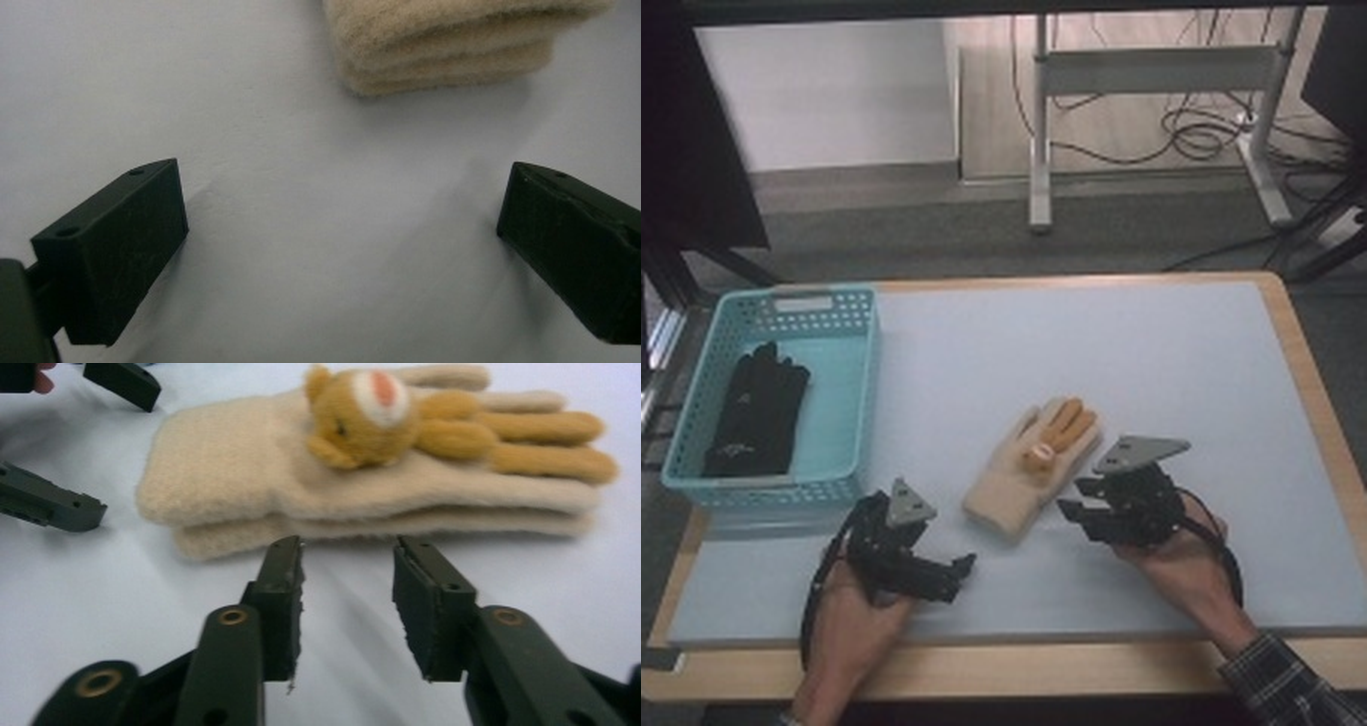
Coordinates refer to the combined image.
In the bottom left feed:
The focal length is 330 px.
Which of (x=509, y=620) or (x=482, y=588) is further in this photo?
(x=482, y=588)

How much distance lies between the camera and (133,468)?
0.188 meters

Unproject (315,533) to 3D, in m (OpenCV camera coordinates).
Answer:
(-0.002, -0.005, 0.145)

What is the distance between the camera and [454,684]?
0.119 m

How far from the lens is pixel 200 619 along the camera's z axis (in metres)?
0.139

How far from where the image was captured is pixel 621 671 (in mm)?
119

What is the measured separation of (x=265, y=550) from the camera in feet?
0.513

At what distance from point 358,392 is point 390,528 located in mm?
57

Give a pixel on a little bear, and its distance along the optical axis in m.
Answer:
(356, 412), 0.114 m

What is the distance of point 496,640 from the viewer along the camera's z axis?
6.1 cm

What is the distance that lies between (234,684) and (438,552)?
0.063 m

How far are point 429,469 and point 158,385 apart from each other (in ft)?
0.578

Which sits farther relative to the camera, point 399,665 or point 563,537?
point 563,537

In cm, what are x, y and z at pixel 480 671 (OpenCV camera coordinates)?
(3.3, 2.6, 6.7)

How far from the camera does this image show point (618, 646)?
0.123 m

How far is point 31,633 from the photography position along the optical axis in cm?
13.9

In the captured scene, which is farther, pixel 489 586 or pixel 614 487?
pixel 614 487

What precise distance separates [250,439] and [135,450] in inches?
3.76
